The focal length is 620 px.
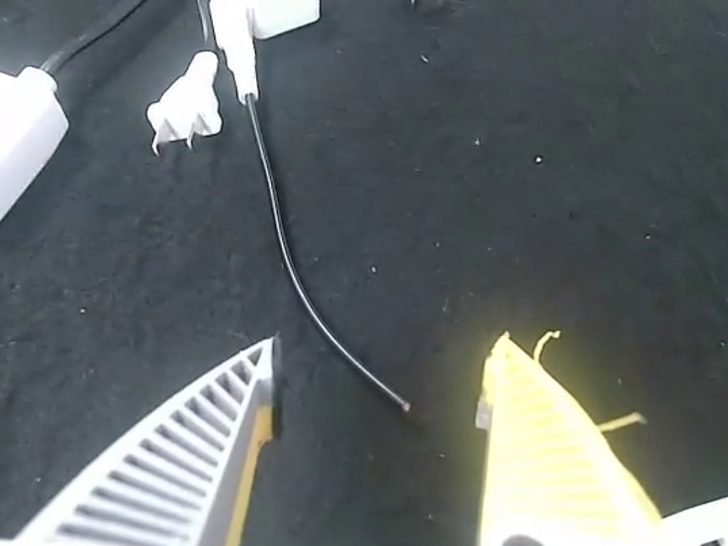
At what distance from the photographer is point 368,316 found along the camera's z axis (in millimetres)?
196

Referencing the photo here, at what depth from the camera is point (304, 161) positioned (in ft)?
0.735

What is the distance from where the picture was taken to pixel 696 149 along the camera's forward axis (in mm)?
238

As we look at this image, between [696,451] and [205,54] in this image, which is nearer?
[696,451]

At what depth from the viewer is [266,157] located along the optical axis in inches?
8.67

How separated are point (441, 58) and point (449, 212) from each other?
7.6cm

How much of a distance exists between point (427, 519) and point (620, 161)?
0.148 meters

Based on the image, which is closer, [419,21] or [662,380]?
[662,380]

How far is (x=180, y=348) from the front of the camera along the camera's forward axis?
0.185m

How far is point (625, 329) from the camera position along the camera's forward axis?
0.199 m

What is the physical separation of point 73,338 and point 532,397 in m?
0.143

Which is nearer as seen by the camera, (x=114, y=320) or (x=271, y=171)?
(x=114, y=320)

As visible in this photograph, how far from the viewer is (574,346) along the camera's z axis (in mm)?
196

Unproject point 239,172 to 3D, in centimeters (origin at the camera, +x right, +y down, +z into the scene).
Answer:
(-4.5, -3.6, 21.9)

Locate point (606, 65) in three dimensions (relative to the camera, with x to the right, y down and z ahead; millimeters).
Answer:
(100, -85, 257)

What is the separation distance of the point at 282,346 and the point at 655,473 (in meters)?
0.113

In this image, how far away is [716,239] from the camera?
21.8cm

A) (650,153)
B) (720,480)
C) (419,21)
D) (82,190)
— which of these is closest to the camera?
(720,480)

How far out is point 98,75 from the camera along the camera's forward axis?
237mm

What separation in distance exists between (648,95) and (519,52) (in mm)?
54

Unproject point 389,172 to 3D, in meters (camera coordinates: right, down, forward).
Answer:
(0.009, -0.037, 0.224)

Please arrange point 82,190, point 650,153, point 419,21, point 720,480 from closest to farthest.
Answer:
1. point 720,480
2. point 82,190
3. point 650,153
4. point 419,21

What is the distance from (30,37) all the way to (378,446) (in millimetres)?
212
